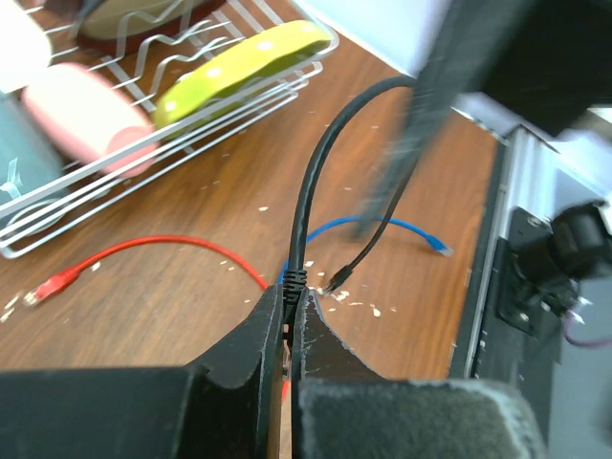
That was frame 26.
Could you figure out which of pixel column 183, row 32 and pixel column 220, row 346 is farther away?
pixel column 183, row 32

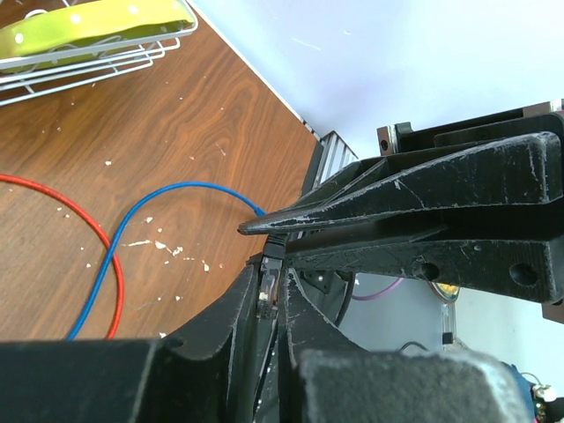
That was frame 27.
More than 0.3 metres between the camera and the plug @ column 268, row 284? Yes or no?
no

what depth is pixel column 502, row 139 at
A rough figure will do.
0.11 metres

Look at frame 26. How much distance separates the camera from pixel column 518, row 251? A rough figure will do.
0.54 metres

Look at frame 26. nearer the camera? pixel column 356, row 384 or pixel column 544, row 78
pixel column 356, row 384

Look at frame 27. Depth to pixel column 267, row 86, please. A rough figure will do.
0.71 metres

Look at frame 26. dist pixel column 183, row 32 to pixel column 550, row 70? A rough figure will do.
0.47 metres

